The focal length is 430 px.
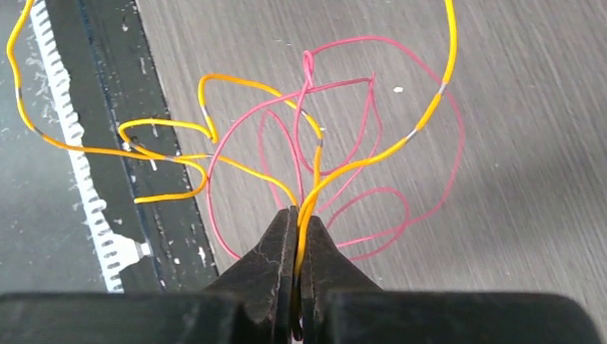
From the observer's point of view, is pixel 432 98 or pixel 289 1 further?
pixel 289 1

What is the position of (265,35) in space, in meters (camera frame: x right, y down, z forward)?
(-0.029, -0.107, 0.340)

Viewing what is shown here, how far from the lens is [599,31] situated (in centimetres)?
25.3

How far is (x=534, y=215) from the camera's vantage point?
0.888ft

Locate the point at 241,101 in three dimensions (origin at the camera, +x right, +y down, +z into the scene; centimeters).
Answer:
(-5.0, -5.7, 35.1)

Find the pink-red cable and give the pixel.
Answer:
(406, 212)

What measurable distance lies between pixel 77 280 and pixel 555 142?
1.424ft

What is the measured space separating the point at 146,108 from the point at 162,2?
9.4 centimetres

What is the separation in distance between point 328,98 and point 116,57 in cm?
21.4

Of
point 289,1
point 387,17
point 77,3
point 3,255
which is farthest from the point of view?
point 3,255

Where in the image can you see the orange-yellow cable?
[437, 92]

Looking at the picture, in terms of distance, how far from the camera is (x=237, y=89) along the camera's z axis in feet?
1.154

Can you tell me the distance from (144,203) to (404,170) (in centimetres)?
23.7

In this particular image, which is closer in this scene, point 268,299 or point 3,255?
point 268,299

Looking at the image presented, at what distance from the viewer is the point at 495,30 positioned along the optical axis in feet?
0.902

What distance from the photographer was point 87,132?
1.363ft

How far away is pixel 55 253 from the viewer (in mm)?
441

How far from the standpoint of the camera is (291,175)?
1.103ft

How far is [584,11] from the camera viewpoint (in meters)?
0.255
